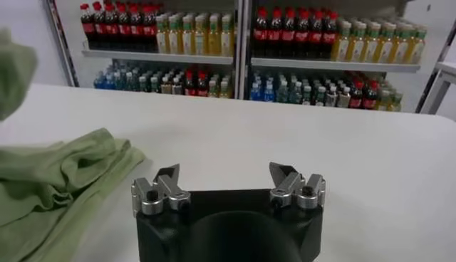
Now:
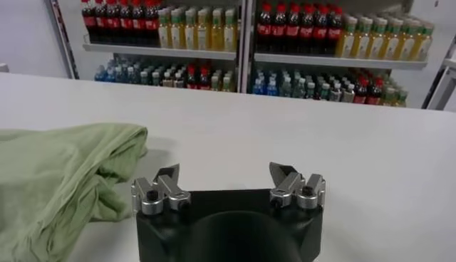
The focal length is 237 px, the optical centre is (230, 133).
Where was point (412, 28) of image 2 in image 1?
[405, 31]
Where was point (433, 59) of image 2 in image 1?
[426, 62]
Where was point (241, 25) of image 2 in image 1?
[238, 30]
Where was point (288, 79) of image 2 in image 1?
[285, 82]
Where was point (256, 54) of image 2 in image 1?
[252, 58]
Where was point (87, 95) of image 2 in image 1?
[87, 103]
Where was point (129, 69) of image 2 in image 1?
[128, 74]
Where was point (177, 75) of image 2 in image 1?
[175, 80]
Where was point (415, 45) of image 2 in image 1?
[408, 49]
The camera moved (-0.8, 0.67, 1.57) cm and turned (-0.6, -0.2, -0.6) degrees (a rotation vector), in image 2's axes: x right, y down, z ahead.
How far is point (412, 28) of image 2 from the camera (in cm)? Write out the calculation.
In image 1: (405, 31)
Lens distortion: small
Corrected for the turn = (405, 31) rotated by (0.6, 0.2, 0.6) degrees = (408, 30)
Disparity in x = 408 - 412 = -4 px, too small to triangulate
Depth by eye ≈ 113.8 cm
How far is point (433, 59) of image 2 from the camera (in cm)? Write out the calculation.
In image 1: (426, 62)
Lens distortion: small
Corrected for the turn = (426, 62) rotated by (0.6, 0.2, 0.6) degrees = (429, 61)
Disparity in x = 429 - 433 = -4 px, too small to triangulate
Depth by eye ≈ 117.8 cm
